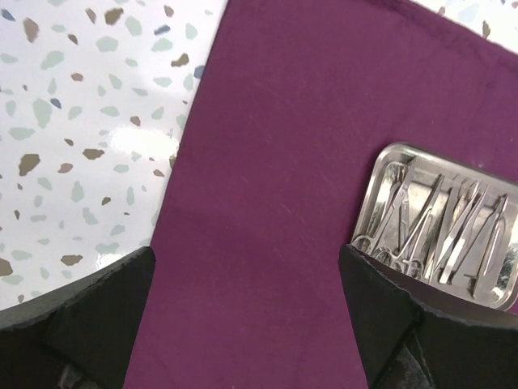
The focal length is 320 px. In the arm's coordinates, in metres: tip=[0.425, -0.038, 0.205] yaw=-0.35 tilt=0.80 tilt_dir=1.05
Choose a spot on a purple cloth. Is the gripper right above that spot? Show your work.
Purple cloth: pixel (313, 84)
Going straight down, the gripper lands at: (224, 210)
Offset right in the picture ≈ 0.096 m
Offset up in the picture ≈ 0.135 m
Picture right, in the arm's axes = (cos(yaw), sin(yaw)) = (cos(-0.35), sin(-0.35)) = (0.939, -0.343)
Picture up, in the arm's axes = (-sin(yaw), cos(yaw)) = (0.343, 0.939)
Move = offset right × picture right + offset up × picture up = 0.096 × (0.939, -0.343) + 0.135 × (0.343, 0.939) = (0.136, 0.094) m
Goal = tip + move = (0.425, -0.038) + (0.136, 0.094) = (0.561, 0.056) m
Length of the move = √(0.136² + 0.094²) = 0.165 m
Lined up (within 0.02 m)? 0.165 ≥ 0.02, so no
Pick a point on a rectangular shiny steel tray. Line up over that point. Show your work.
Rectangular shiny steel tray: pixel (495, 255)
Going straight down, the gripper lands at: (224, 210)
Offset right in the picture ≈ 0.344 m
Offset up in the picture ≈ -0.063 m
Picture right, in the arm's axes = (cos(yaw), sin(yaw)) = (cos(-0.35), sin(-0.35)) = (0.939, -0.343)
Picture up, in the arm's axes = (-sin(yaw), cos(yaw)) = (0.343, 0.939)
Move = offset right × picture right + offset up × picture up = 0.344 × (0.939, -0.343) + (-0.063) × (0.343, 0.939) = (0.301, -0.177) m
Goal = tip + move = (0.425, -0.038) + (0.301, -0.177) = (0.726, -0.215) m
Length of the move = √(0.301² + (-0.177)²) = 0.349 m
Lined up to begin with (within 0.02 m)? 0.349 ≥ 0.02, so no
